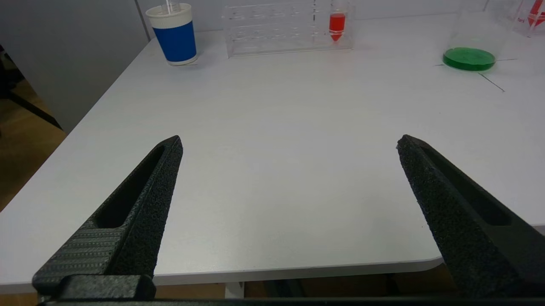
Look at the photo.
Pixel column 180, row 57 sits 20.1 inches from the camera.
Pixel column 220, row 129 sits 14.1 inches from the camera.
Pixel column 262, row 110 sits 15.1 inches from the camera.
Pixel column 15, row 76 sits 89.2 inches from the camera.
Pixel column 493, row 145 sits 11.9 inches from the camera.
